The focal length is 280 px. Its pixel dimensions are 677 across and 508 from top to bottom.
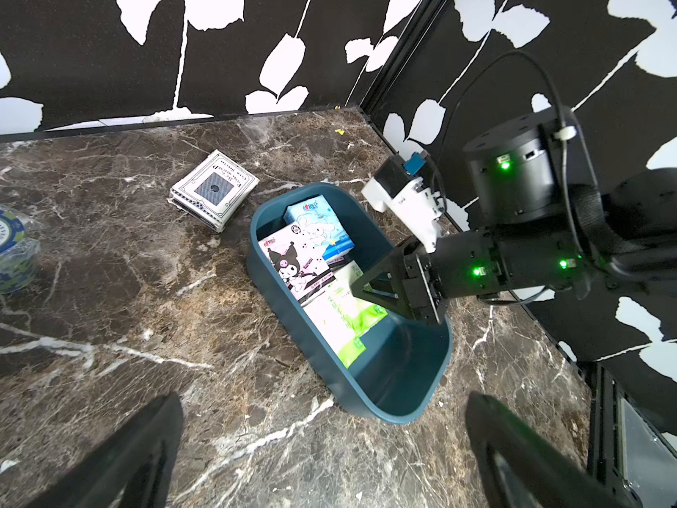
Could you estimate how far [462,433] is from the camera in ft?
1.194

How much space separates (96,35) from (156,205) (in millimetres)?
166

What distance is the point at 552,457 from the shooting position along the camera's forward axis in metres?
0.070

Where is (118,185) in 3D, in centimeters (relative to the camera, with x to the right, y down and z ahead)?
(-23.6, -6.9, 29.5)

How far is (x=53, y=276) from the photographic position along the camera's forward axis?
232mm

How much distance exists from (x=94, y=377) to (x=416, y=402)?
0.276m

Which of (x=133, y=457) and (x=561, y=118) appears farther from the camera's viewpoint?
(x=561, y=118)

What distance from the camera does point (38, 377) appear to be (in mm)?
201

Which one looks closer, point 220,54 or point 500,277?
point 500,277

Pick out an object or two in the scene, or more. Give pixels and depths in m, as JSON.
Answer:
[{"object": "card deck", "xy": [214, 189], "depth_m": 0.329}, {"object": "box", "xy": [391, 396], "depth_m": 0.317}]

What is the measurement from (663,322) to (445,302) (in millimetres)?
553

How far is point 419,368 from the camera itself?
34.2cm

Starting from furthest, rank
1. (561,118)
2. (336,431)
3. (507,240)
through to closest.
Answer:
(336,431)
(507,240)
(561,118)

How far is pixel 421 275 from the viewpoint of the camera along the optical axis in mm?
262

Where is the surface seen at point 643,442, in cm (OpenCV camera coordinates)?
(55.6, 32.2, 54.7)

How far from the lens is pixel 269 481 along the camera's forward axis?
242 mm

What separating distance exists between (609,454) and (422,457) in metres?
0.372

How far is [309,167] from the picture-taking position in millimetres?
468
